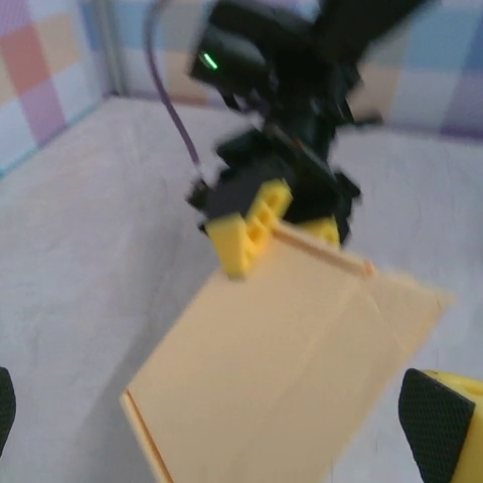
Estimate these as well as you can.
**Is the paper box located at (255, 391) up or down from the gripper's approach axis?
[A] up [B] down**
[B]

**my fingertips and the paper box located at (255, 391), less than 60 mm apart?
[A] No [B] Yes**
[A]

